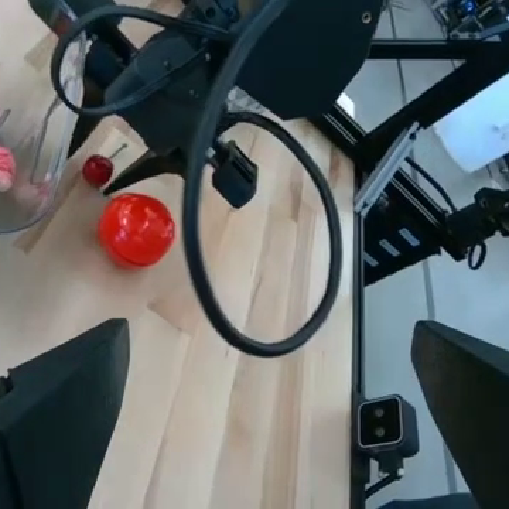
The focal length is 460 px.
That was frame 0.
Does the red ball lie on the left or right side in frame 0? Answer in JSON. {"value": "left"}
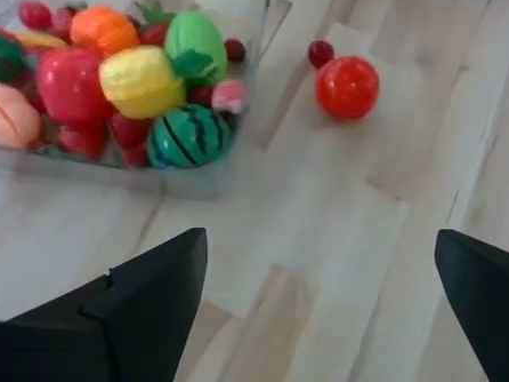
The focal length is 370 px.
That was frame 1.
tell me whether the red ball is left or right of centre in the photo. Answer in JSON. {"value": "right"}
